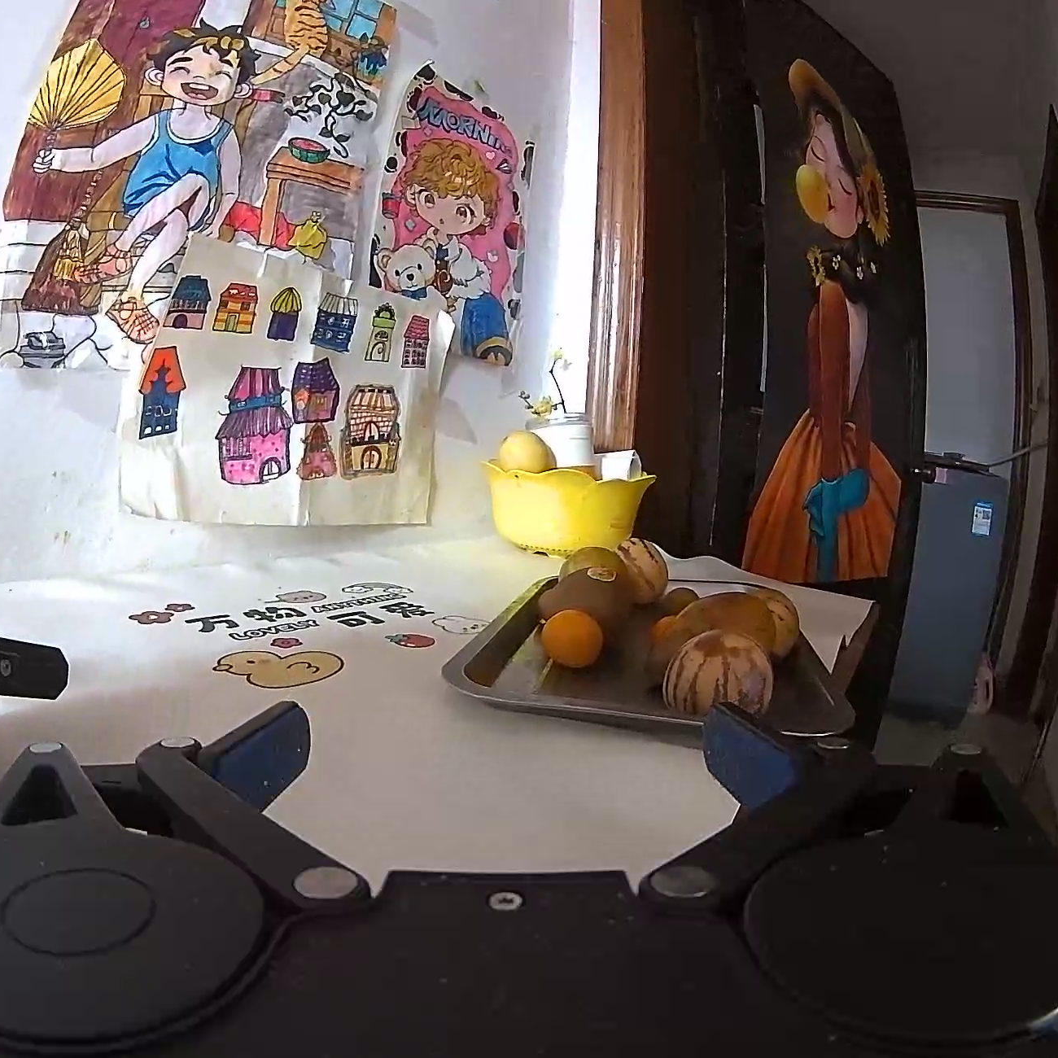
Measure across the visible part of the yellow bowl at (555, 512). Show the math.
Real size ≈ 17.0 cm
Opposite edges: (491, 506), (635, 517)
Size in pixels = √((635 − 491)² + (517 − 506)²) = 144 px
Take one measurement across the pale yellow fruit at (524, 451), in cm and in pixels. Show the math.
Real size ≈ 6.0 cm
Opposite edges: (499, 450), (552, 453)
Size in pixels = √((552 − 499)² + (453 − 450)²) = 53 px
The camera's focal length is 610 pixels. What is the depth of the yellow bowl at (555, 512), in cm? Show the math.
Distance = focal length × real size ÷ size in pixels = 610 × 17.0 ÷ 144 = 72.0 cm
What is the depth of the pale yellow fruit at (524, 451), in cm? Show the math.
Distance = focal length × real size ÷ size in pixels = 610 × 6.0 ÷ 53 = 69.1 cm
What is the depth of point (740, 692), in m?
0.25
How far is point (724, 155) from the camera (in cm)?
88.1
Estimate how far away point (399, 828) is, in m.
0.19
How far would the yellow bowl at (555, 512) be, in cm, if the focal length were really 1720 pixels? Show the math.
Distance = focal length × real size ÷ size in pixels = 1720 × 17.0 ÷ 144 = 203.1 cm
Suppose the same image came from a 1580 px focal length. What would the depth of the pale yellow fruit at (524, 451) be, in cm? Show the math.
Distance = focal length × real size ÷ size in pixels = 1580 × 6.0 ÷ 53 = 178.9 cm
